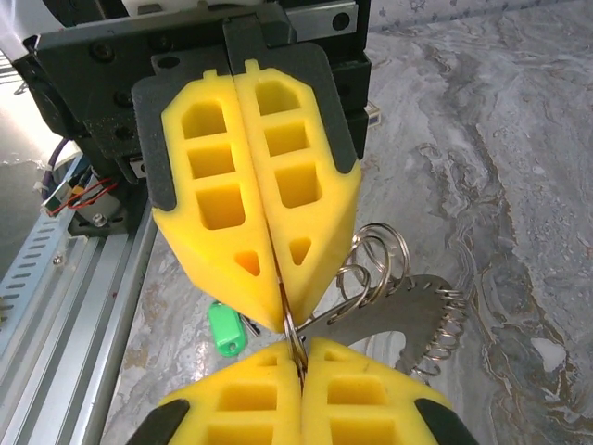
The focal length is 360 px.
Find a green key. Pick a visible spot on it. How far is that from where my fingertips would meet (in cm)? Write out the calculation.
Where the fingertips would meet: at (301, 360), depth ≈ 9.3 cm
Green key: at (227, 326), depth ≈ 26.5 cm
Forward = object depth - fingertip depth = 26.5 - 9.3 = 17.2 cm
Right of the fingertips ≈ -5.3 cm
Down from the fingertips ≈ 4.1 cm
Distance = √(forward² + right² + down²) = √(17.2² + (-5.3)² + 4.1²) = 18.5 cm
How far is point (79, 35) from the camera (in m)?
0.100
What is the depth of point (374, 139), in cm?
39.5
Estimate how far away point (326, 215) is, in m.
0.084
